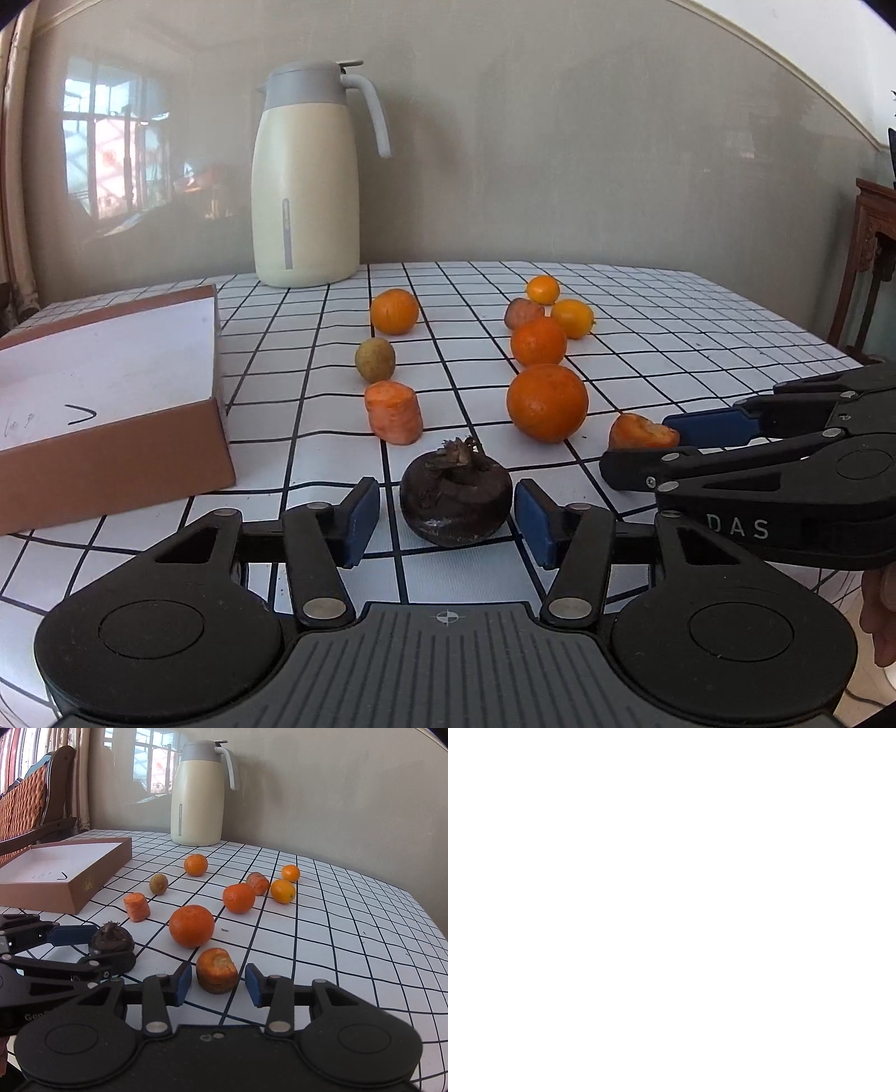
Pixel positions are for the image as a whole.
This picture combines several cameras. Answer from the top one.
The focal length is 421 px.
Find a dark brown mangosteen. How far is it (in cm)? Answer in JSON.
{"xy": [456, 497], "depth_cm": 14.0}
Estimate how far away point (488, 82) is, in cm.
49.0
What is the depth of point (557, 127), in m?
0.537
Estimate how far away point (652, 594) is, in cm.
6.0
